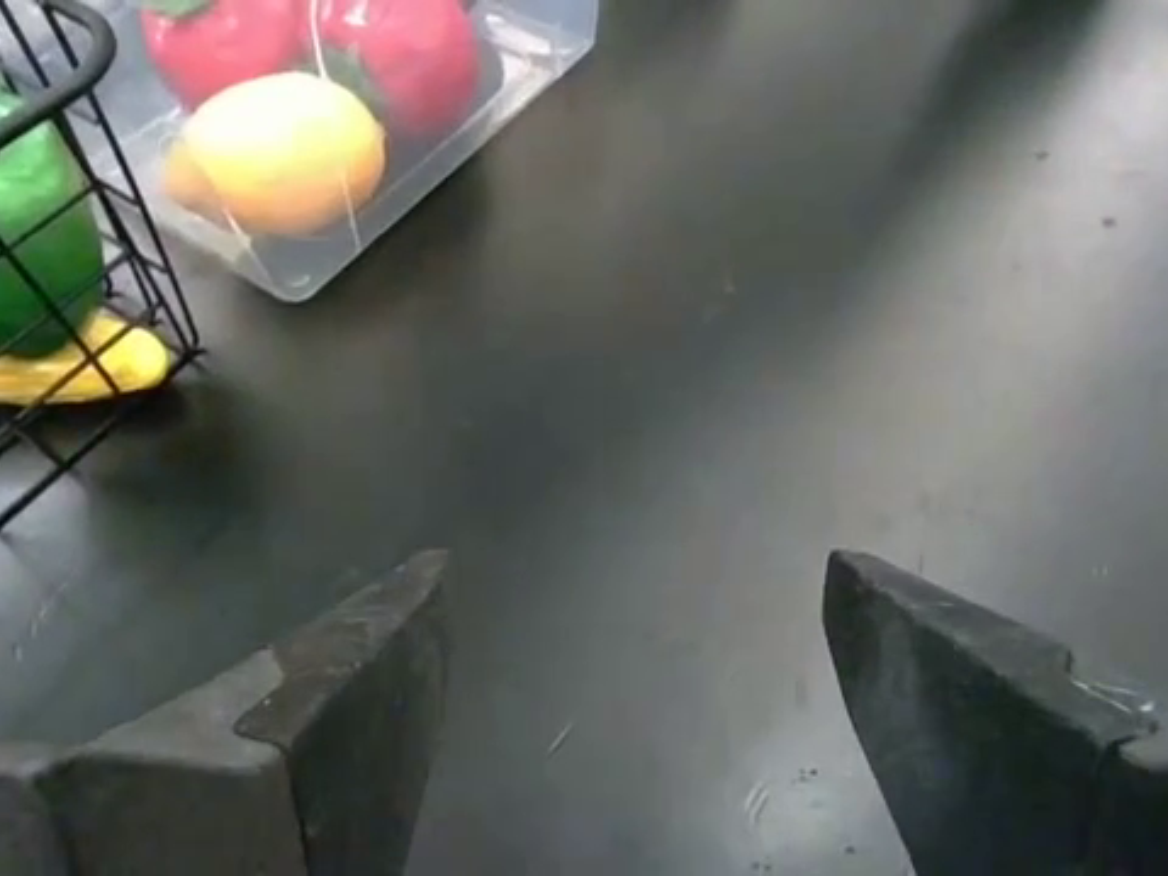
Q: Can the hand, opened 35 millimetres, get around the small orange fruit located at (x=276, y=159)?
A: no
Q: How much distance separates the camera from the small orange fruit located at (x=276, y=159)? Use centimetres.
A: 25 centimetres
